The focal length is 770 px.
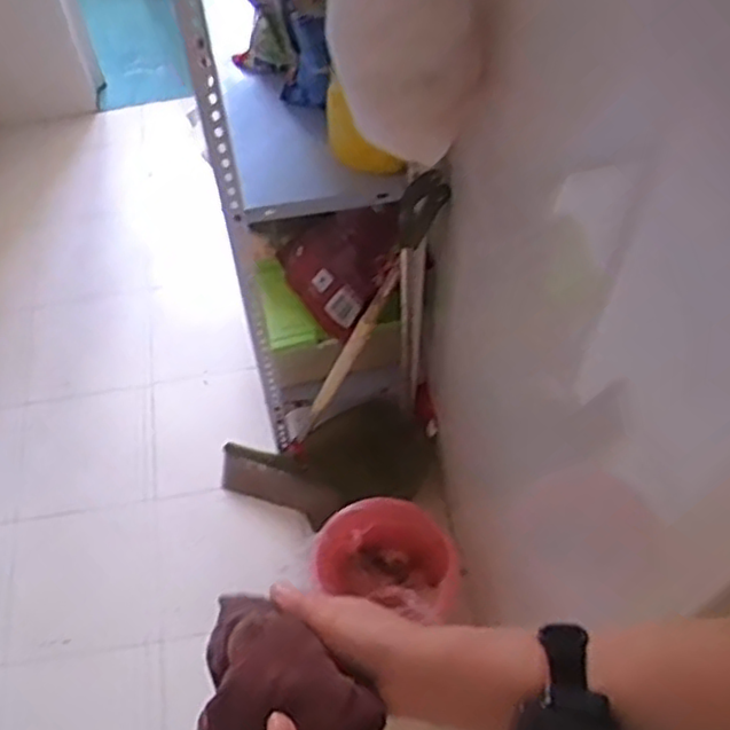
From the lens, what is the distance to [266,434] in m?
1.83

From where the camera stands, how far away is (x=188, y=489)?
1.74 m

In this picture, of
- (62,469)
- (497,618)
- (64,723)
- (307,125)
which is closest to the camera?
(307,125)

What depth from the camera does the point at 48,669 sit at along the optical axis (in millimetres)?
1464

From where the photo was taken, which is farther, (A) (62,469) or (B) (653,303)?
(A) (62,469)

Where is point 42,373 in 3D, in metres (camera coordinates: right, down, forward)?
(-0.847, 0.021, 1.945)

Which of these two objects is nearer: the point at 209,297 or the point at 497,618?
the point at 497,618

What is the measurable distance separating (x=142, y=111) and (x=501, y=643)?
97.85 inches

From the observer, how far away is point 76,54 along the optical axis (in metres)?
2.52

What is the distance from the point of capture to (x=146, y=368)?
194.7 cm

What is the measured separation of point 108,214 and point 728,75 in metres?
1.97

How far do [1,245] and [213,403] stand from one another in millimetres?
979

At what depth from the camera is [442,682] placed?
47.1 centimetres

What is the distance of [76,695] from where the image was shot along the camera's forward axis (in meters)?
1.44

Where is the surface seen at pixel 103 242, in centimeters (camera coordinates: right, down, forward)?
(-81.6, -38.1, 233.1)

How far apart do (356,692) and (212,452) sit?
137.2cm

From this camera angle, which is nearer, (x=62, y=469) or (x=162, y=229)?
(x=62, y=469)

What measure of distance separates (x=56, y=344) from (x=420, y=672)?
1792 millimetres

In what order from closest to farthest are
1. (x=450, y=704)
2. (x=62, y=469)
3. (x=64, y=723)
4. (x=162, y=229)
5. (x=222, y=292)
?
(x=450, y=704) → (x=64, y=723) → (x=62, y=469) → (x=222, y=292) → (x=162, y=229)

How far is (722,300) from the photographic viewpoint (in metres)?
1.41

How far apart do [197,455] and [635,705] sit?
1.46 metres

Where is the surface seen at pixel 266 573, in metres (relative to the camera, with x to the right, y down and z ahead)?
(-0.203, 0.423, 1.538)

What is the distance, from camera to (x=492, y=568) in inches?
62.73
